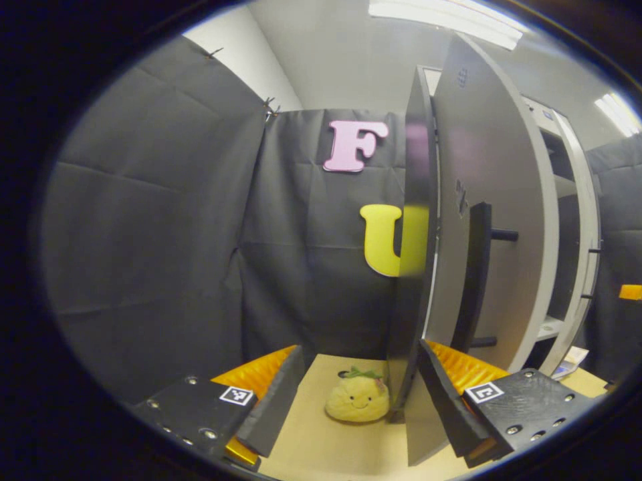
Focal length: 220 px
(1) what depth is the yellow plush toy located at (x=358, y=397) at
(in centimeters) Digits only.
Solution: 40.6
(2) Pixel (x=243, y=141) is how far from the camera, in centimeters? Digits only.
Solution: 94.8
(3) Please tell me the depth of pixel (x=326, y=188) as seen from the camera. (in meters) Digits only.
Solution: 0.989
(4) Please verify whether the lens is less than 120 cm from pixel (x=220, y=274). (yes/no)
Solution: yes
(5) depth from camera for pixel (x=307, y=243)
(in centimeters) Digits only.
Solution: 97.8
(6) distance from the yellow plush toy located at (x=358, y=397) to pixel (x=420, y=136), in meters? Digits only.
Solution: 0.759
